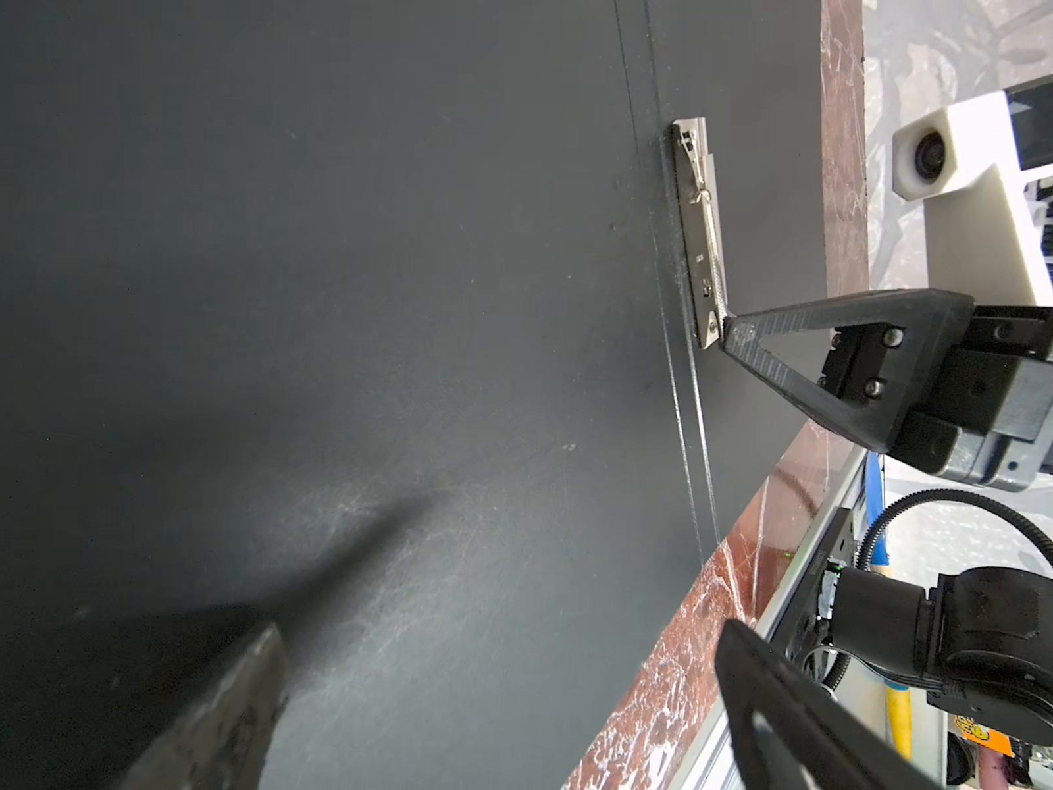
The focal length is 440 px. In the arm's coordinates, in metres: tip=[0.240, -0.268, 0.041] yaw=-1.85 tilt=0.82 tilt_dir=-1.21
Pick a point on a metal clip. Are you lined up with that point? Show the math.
Metal clip: at (693, 160)
Going straight down, the gripper lands at: (412, 594)
Error right in the image ≈ 0.132 m
Error up in the image ≈ 0.145 m
Image right, in the arm's axes = (cos(yaw), sin(yaw)) = (cos(-1.85), sin(-1.85)) = (-0.276, -0.961)
Image up, in the arm's axes = (-sin(yaw), cos(yaw)) = (0.961, -0.276)
Move = error right × image right + error up × image up = 0.132 × (-0.276, -0.961) + 0.145 × (0.961, -0.276) = (0.103, -0.167) m
Goal = tip + move = (0.240, -0.268) + (0.103, -0.167) = (0.343, -0.435) m
Length of the move = √(0.103² + (-0.167)²) = 0.196 m
Lined up (within 0.02 m)? 0.196 ≥ 0.02, so no
